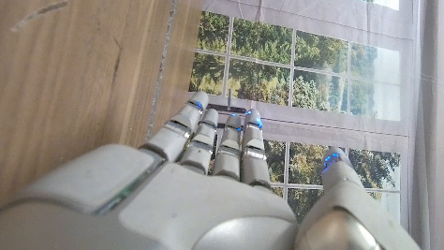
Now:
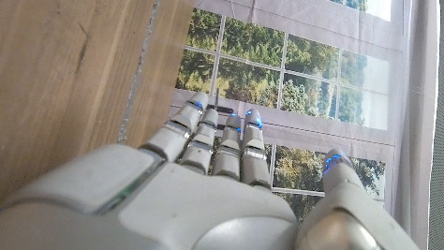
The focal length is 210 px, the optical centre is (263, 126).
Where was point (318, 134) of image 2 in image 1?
[330, 129]
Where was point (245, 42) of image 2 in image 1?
[254, 41]
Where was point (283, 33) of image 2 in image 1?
[291, 29]
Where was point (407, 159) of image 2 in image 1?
[422, 149]
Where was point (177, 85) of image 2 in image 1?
[190, 88]
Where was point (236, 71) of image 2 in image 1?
[246, 71]
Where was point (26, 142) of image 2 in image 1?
[77, 152]
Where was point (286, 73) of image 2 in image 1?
[296, 70]
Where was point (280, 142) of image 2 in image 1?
[293, 139]
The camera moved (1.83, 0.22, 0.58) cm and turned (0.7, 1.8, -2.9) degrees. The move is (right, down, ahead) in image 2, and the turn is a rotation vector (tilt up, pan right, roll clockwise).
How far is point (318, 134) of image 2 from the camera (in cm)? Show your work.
Same point in image 1: (330, 129)
Lens distortion: small
With the camera's turn undone = (330, 129) rotated by (-0.7, -1.8, 2.9) degrees = (323, 135)
Parallax in x = 323 - 318 = 5 px, too small to triangulate
Depth by eye: about 64.8 cm
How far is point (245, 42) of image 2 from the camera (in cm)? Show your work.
Same point in image 1: (254, 41)
Lens distortion: small, but non-square pixels can throw off triangulation
Depth by eye: about 61.9 cm
